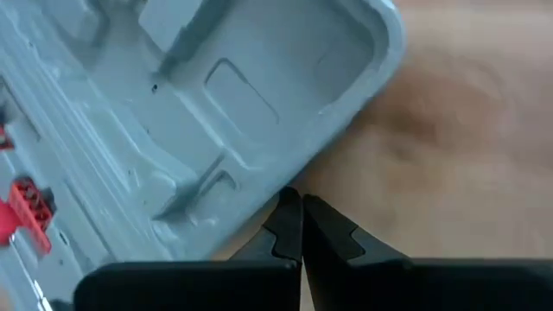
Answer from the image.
Does the point at (332, 24) lie farther from the camera than the point at (100, 110)? Reply YES or NO.
NO.
Find the distance between the point at (133, 227) and the camera. Use inches.
Somewhere near 4.6 in.
Checking: how far is the point at (278, 118) from my camera right now (inches)?
Depth: 4.0 in.
Where along the depth axis is the point at (520, 211), counting from the camera (inches)?
Somewhere near 3.0 in.
The point at (465, 226) is how far from the camera (inches)?
Depth: 3.2 in.
depth of the point at (195, 173)
Use inches.
I'd say 4.5 in.
Give an estimate of the distance between the point at (332, 24) and the point at (278, 118). Use inches.
Estimated: 1.4 in.
how far is the point at (195, 173) from the point at (520, 211) in real life
Use inches.
Approximately 4.2 in.
